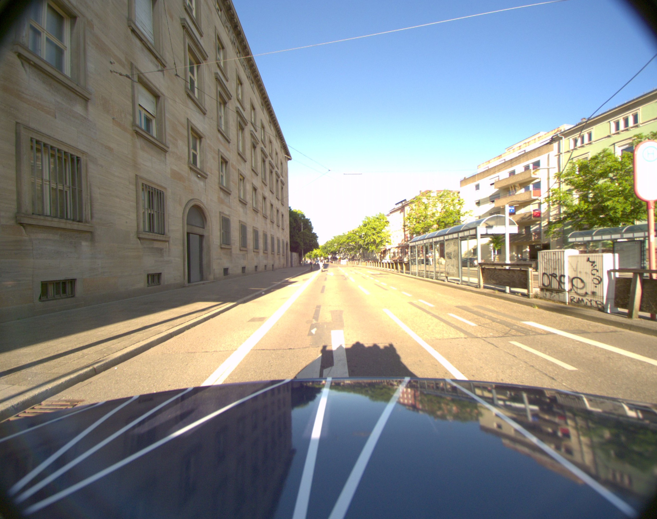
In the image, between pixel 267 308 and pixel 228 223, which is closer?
pixel 267 308

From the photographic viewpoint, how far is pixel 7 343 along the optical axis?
4468mm

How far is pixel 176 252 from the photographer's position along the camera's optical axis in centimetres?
1117

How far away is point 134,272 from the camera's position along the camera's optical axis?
28.6 ft

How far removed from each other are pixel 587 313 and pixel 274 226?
2893cm

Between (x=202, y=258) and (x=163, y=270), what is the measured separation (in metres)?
3.82

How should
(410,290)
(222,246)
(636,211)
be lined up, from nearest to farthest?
(410,290) → (222,246) → (636,211)

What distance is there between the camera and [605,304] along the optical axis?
5213 mm

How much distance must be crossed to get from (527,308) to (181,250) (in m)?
14.1

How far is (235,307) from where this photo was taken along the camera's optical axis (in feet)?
27.0

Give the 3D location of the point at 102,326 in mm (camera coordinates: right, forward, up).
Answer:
(-5575, 5656, -1572)

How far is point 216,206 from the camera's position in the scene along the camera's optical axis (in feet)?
49.5

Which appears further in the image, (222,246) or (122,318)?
(222,246)

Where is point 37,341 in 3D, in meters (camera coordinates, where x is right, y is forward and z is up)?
(-5.75, 4.54, -1.57)

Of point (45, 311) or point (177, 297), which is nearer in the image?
point (45, 311)

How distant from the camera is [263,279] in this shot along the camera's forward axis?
1815 centimetres

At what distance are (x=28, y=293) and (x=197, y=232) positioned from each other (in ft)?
26.2

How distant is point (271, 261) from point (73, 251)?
21732 mm

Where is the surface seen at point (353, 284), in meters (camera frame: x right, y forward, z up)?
(1.48, 14.54, -1.43)

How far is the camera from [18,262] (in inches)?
217

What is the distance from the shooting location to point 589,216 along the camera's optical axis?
68.9 ft

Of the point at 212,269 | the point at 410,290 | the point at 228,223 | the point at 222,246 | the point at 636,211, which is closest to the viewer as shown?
the point at 410,290

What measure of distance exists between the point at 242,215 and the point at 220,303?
12302 mm
